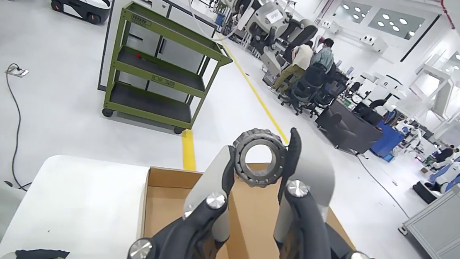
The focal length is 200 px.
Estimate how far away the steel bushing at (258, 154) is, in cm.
12.3
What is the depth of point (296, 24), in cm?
36.0
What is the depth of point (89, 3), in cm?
218.3
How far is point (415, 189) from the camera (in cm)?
351.3
